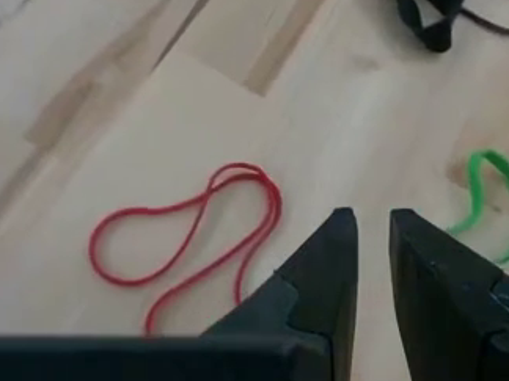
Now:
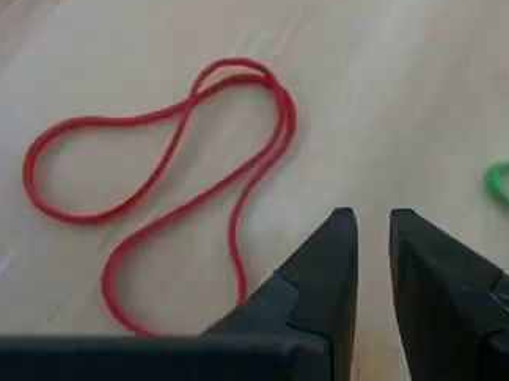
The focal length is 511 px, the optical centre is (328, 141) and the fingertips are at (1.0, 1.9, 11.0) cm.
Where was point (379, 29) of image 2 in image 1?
[341, 135]
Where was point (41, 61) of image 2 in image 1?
[101, 168]
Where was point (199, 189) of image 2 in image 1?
[214, 258]
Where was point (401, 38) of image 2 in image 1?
[357, 141]
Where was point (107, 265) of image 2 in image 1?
[148, 316]
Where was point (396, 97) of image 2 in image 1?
[355, 186]
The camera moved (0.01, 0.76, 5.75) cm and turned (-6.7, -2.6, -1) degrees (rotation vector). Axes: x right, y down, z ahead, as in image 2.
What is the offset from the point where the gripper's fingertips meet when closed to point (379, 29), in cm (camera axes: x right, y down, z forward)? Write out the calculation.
Same point in image 1: (341, 135)
Lens distortion: small
Without the rotation = (341, 135) rotated by (6.7, 2.6, 1) degrees = (365, 75)
Shift in y = 75 − 29 = 46 px
Pixels from centre = 75 − 141 = -66 px
Depth = (focal length × move down − pixels from centre × move ahead) ÷ shift = (511 × 0.76 − (-66) × 5.75) ÷ 46 = (388.36 − (-379.5)) ÷ 46 = 767.86 ÷ 46 = 16.7 cm
Right of the camera = (x − centre x) × depth ÷ focal length = (379 − 328) × 16.7 ÷ 511 = 1.7 cm
Down from the camera = (y − centre y) × depth ÷ focal length = (29 − 141) × 16.7 ÷ 511 = -3.7 cm
Offset = (right, down, depth) − fingertips = (1.7, -3.7, 16.7) − (1.0, 1.9, 11.0) = (0.7, -5.6, 5.7) cm
Would closing now pinch that exact spot? no
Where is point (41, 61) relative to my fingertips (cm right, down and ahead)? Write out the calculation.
Same point in image 1: (101, 168)
Lens distortion: small
Without the rotation = (101, 168) rotated by (6.7, 2.6, 1) degrees = (128, 105)
Shift in x = 128 − 41 = 87 px
Pixels from centre = 128 − 328 = -200 px
Depth = (focal length × move right − pixels from centre × move ahead) ÷ shift = (511 × 0.01 − (-200) × 5.75) ÷ 87 = (5.11 − (-1150)) ÷ 87 = 1155.11 ÷ 87 = 13.3 cm
Right of the camera = (x − centre x) × depth ÷ focal length = (41 − 328) × 13.3 ÷ 511 = -7.5 cm
Down from the camera = (y − centre y) × depth ÷ focal length = (61 − 141) × 13.3 ÷ 511 = -2.1 cm
Offset = (right, down, depth) − fingertips = (-7.5, -2.1, 13.3) − (1.0, 1.9, 11.0) = (-8.5, -4.0, 2.3) cm
Would closing now pinch that exact spot? no
